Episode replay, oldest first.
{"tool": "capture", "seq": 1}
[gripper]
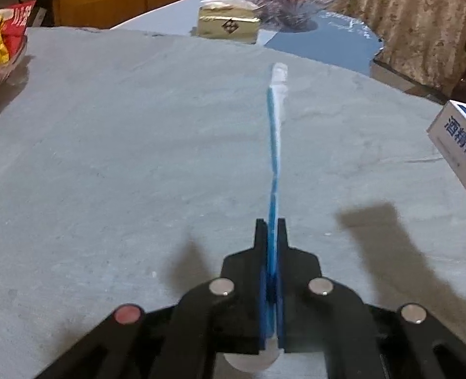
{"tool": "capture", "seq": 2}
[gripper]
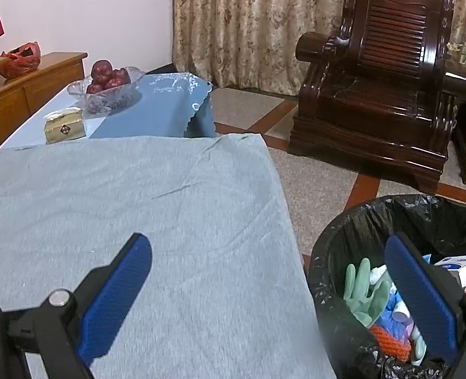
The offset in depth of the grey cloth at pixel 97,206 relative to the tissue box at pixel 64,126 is -181 mm.
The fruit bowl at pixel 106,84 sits 840 mm from the camera.
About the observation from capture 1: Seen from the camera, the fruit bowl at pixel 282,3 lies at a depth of 554 mm.
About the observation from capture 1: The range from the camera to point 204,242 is 227 mm.
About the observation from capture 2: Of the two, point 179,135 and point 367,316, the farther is point 179,135.
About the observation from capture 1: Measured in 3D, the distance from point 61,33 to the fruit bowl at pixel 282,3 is 512 mm.
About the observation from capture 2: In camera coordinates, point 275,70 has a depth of 2235 mm.
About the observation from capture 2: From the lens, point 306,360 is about 281 mm away.
